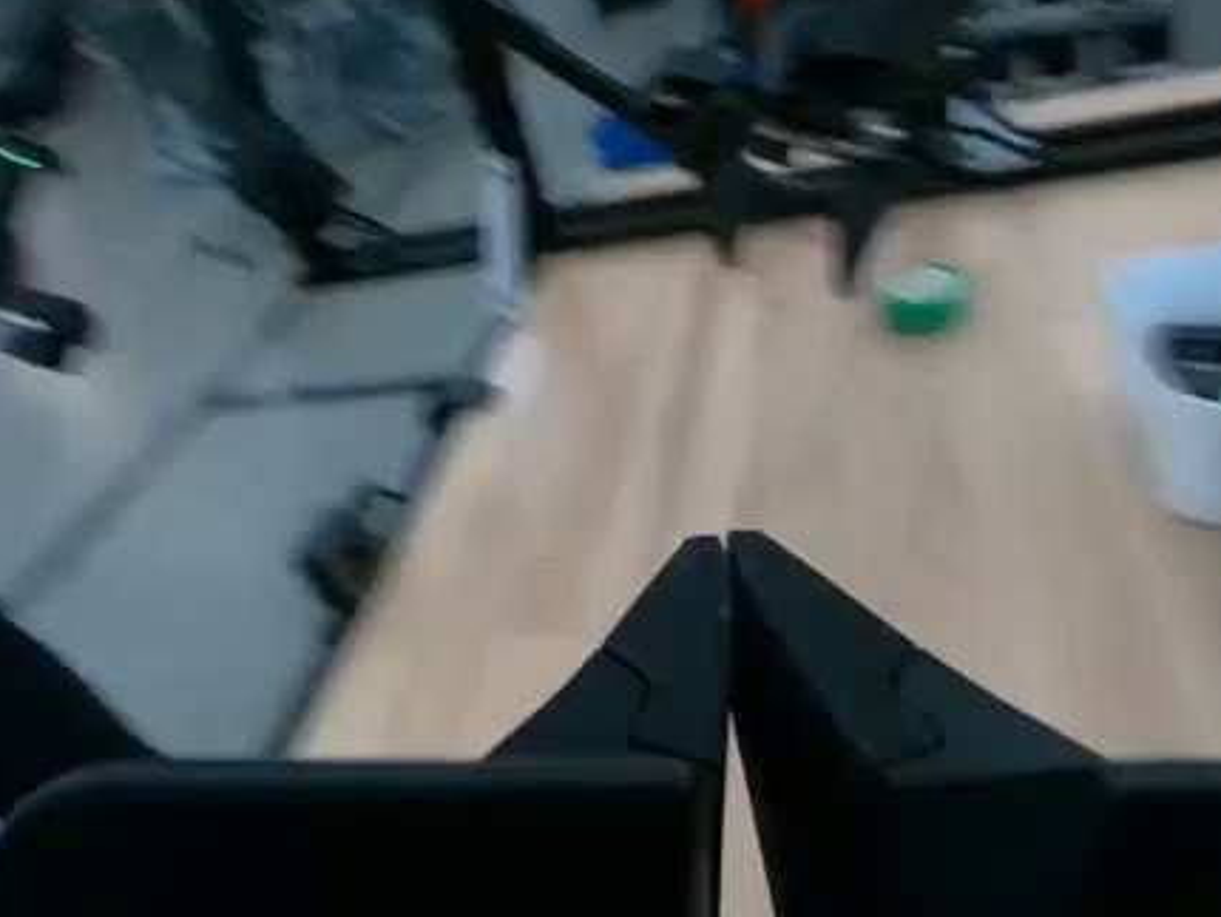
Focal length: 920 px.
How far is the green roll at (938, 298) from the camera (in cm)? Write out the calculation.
True span ≈ 6.2 cm
Edges: (878, 298), (972, 298)
Span in the image = 972 - 878 = 94 px
Depth = focal length · true span / span in the image = 920 · 6.2 / 94 = 60.7 cm
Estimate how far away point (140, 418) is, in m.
2.764
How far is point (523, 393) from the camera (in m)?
0.707
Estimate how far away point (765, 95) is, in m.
0.460
